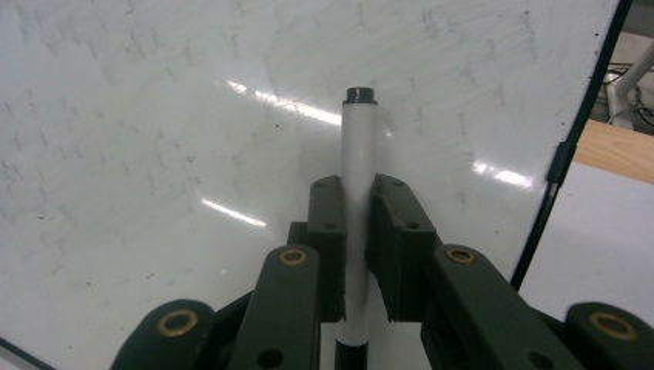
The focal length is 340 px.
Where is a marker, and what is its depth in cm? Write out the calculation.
Position in the image: (355, 208)
Opposite edges: (349, 344), (361, 87)
Apparent span = √((361 − 349)² + (344 − 87)²) = 257 px
Actual span ≈ 7.0 cm
Depth = focal length × actual span ÷ apparent span = 340 × 7.0 ÷ 257 = 9.3 cm
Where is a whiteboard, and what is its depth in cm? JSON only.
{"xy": [192, 139], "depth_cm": 12.5}
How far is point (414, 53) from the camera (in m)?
0.11
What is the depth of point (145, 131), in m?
0.13
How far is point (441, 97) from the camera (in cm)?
10.6
